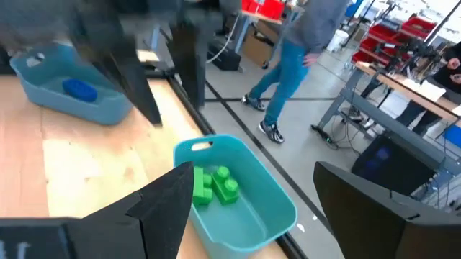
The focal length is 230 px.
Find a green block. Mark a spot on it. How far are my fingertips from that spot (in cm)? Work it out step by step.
Where the fingertips would meet: pixel (254, 170), depth ≈ 10.9 cm
Green block: pixel (225, 183), depth ≈ 40.7 cm
Forward = object depth − fingertip depth = 40.7 − 10.9 = 29.8 cm
Right of the fingertips ≈ -2.2 cm
Down from the fingertips ≈ 7.5 cm
Straight-line distance = √(forward² + right² + down²) = √(29.8² + (-2.2)² + 7.5²) = 30.8 cm
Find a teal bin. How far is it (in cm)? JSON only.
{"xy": [238, 226], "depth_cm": 38.7}
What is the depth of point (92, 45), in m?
0.142
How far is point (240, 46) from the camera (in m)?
3.384
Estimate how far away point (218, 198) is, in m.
0.413
